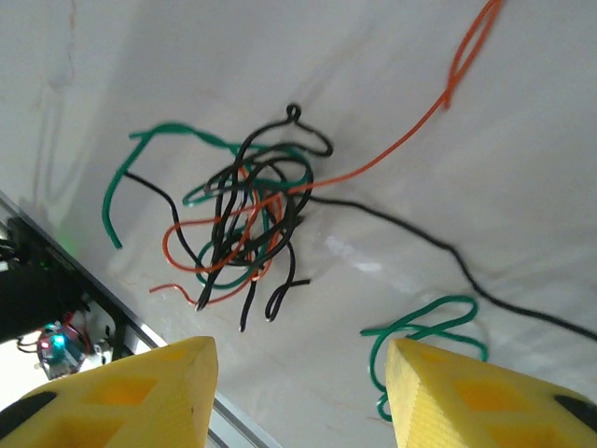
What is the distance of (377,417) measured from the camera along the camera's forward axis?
0.612 ft

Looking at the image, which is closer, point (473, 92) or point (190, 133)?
point (473, 92)

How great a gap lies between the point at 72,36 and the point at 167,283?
19.9cm

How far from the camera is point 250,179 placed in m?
0.174

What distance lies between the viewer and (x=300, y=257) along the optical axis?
195mm

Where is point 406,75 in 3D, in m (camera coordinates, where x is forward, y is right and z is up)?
(0.150, 0.045, 0.061)

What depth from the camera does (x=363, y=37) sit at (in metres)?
0.157

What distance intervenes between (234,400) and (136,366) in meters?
0.193

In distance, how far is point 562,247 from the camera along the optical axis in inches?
5.16

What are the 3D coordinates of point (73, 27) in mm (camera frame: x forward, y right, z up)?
(271, -167, 146)

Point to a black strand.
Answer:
(438,244)

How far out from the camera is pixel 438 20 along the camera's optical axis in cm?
14.0

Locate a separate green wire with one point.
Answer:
(434, 326)

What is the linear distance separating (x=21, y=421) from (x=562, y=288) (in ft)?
0.526

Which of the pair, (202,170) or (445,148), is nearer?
(445,148)

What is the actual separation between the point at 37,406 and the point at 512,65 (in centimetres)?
16.4

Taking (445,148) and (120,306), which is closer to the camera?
(445,148)

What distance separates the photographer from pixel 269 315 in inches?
8.08

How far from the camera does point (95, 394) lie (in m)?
0.066
